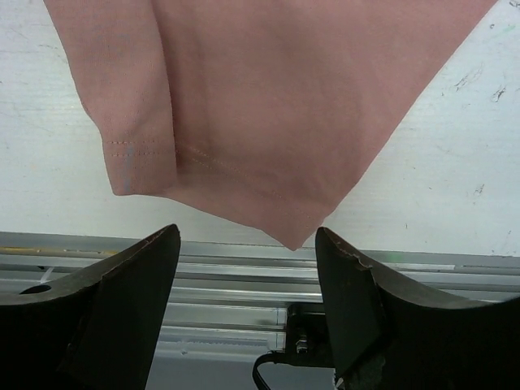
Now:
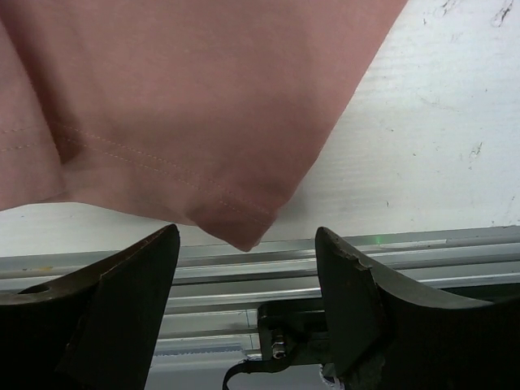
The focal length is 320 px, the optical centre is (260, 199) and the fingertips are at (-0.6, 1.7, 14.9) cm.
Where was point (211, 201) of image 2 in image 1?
[271, 207]
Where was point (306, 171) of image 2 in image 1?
[349, 190]
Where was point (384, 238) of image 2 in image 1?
[401, 256]
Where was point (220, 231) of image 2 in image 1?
[275, 232]
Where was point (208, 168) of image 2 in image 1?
[274, 182]
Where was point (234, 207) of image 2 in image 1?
[288, 213]
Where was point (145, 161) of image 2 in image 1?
[228, 172]
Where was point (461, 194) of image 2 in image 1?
[466, 224]
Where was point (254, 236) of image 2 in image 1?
[301, 238]
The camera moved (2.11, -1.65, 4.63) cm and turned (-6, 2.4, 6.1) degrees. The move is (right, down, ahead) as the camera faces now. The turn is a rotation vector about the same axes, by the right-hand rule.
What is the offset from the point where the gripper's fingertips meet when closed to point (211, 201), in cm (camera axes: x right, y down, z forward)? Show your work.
In image 1: (271, 207)
Lens distortion: small
Corrected for the turn = (271, 207) rotated by (6, -2.4, -6.1) degrees = (257, 173)
Disparity in x = 257 - 211 = 46 px
Pixels from centre = 257 - 260 = -3 px
Depth = (focal length * move right - pixels from centre * move ahead) / disparity = (320 * 2.11 - (-3) * 4.63) / 46 = (675.2 - (-13.89)) / 46 = 689.09 / 46 = 15.0 cm
Right of the camera = (x - centre x) * depth / focal length = (211 - 260) * 15.0 / 320 = -2.3 cm
Down from the camera = (y - centre y) * depth / focal length = (201 - 199) * 15.0 / 320 = 0.1 cm
Offset = (right, down, depth) - fingertips = (-2.3, 0.1, 15.0) - (-0.6, 1.7, 14.9) = (-1.7, -1.6, 0.1) cm
Between the fingers? maybe
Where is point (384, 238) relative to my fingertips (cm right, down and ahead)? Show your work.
In image 1: (401, 256)
Lens distortion: small
Corrected for the turn = (401, 256) rotated by (6, -2.4, -6.1) degrees = (387, 207)
Disparity in y = 207 - 238 = -31 px
Pixels from centre = 207 - 199 = 8 px
Depth = (focal length * move down - pixels from centre * move ahead) / disparity = (320 * (-1.65) - 8 * 4.63) / (-31) = (-528 - 37.04) / (-31) = -565.04 / (-31) = 18.2 cm
Right of the camera = (x - centre x) * depth / focal length = (384 - 260) * 18.2 / 320 = 7.1 cm
Down from the camera = (y - centre y) * depth / focal length = (238 - 199) * 18.2 / 320 = 2.2 cm
Offset = (right, down, depth) - fingertips = (7.1, 2.2, 18.2) - (-0.6, 1.7, 14.9) = (7.7, 0.5, 3.3) cm
Between the fingers? no
